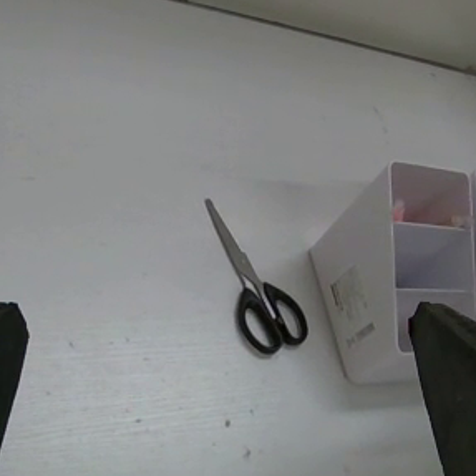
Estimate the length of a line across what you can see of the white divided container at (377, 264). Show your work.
Actual size ≈ 18.6 cm
Opposite edges: (388, 166), (397, 380)
Apparent size = √((397 - 388)² + (380 - 166)²) = 214 px
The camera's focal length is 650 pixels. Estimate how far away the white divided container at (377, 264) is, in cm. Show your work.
Depth = focal length × actual size / apparent size = 650 × 18.6 / 214 = 56.5 cm
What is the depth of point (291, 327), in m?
0.570
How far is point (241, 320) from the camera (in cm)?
54.5
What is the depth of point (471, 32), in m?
0.937
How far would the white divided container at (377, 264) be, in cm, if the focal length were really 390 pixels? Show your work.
Depth = focal length × actual size / apparent size = 390 × 18.6 / 214 = 33.9 cm
